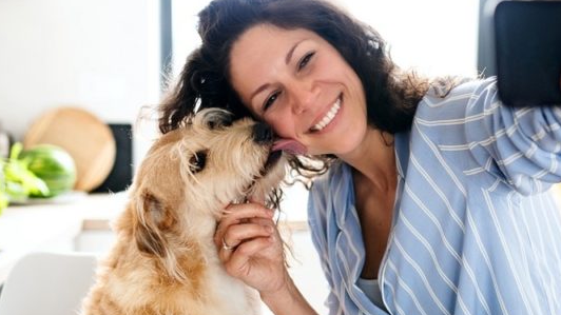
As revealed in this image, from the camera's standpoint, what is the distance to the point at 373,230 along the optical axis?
182 cm

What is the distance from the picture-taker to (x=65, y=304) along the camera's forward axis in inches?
76.8

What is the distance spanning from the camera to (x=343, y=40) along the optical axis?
5.77ft

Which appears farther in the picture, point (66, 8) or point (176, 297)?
point (66, 8)

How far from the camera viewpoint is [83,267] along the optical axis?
198 cm

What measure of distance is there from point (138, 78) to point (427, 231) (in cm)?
249

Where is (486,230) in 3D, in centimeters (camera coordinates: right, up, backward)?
(36, -13, -150)

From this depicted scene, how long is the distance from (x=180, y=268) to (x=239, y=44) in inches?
18.6

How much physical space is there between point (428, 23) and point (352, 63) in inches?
93.5

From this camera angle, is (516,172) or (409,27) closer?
(516,172)

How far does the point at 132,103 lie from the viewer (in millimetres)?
3840

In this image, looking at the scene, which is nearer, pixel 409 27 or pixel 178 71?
pixel 178 71

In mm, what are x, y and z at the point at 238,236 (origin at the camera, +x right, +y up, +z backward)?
(-79, -151, -1682)

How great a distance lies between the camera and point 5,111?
3860 mm

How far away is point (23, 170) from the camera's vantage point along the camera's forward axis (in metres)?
3.31

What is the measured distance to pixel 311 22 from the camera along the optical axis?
173cm

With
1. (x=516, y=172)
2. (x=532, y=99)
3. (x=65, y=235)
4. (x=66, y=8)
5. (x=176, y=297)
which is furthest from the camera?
(x=66, y=8)

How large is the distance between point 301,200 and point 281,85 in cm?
185

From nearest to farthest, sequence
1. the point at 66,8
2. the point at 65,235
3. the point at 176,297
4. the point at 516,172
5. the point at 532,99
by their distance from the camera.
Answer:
the point at 532,99 → the point at 516,172 → the point at 176,297 → the point at 65,235 → the point at 66,8

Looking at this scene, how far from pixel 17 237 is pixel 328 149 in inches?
50.9

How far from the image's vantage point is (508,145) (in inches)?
52.2

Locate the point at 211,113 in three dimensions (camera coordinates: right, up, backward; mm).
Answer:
(-145, 94, -1884)

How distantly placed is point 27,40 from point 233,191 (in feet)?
7.41
